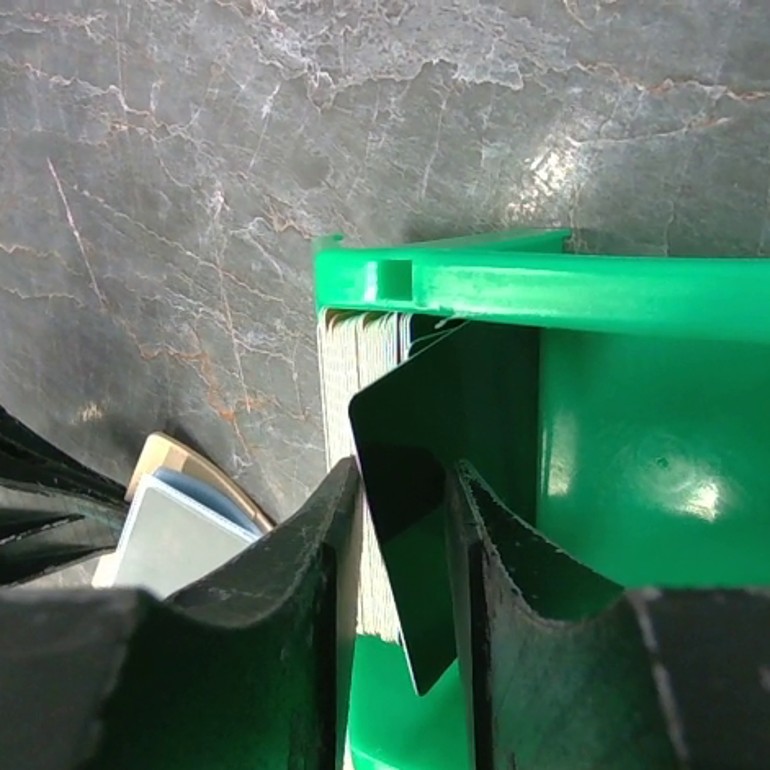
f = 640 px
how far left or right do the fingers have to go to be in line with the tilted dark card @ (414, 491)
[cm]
Right 0.3 centimeters.
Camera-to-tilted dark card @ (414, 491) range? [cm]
About 13.4 centimeters.
